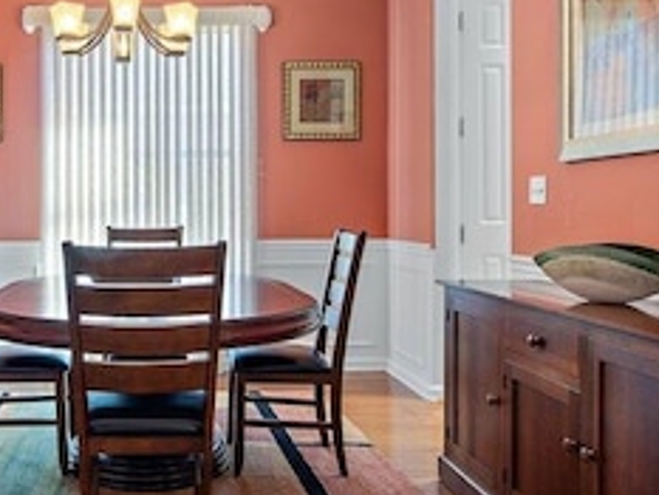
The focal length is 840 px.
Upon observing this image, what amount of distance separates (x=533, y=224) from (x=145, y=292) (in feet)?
6.69

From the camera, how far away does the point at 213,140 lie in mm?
5723

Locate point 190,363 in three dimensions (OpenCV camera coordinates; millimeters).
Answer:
(-415, 338, 2438)

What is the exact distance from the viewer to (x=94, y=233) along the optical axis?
556cm

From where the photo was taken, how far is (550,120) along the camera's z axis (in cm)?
370

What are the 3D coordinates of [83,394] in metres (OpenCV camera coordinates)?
(-0.74, 0.44, 2.42)

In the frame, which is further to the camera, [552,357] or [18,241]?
[18,241]

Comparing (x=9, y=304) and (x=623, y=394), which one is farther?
(x=9, y=304)

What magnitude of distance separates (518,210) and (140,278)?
210cm

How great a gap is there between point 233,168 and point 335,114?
0.79 meters

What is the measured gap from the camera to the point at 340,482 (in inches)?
139

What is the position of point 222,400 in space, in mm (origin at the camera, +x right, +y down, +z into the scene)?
(-655, 891, 4937)

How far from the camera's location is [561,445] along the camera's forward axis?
105 inches

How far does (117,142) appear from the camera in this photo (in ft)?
18.3

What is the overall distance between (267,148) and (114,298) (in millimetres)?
3572

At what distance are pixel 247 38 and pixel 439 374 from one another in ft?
8.24

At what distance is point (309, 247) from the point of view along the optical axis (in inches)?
231

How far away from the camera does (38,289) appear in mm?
3383

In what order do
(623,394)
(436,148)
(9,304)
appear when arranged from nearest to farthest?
(623,394), (9,304), (436,148)

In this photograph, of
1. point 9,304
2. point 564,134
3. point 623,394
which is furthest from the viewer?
point 564,134

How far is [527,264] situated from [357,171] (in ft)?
7.37

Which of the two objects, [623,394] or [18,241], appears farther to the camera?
[18,241]

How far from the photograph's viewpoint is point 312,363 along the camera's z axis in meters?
3.55
